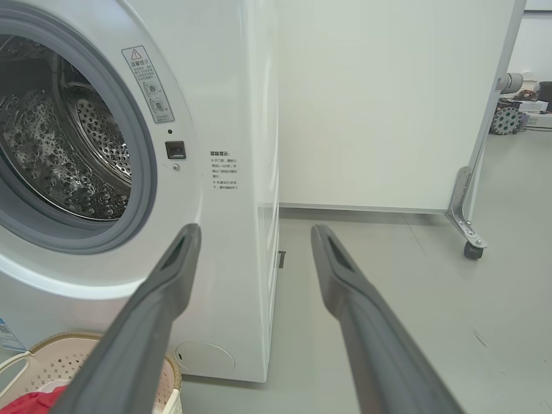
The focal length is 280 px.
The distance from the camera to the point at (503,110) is 2169 mm.
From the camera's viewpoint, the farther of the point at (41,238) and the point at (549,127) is the point at (549,127).
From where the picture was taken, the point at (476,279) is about 801 mm away.
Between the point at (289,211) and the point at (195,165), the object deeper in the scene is the point at (289,211).
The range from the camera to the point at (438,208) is 993 mm.
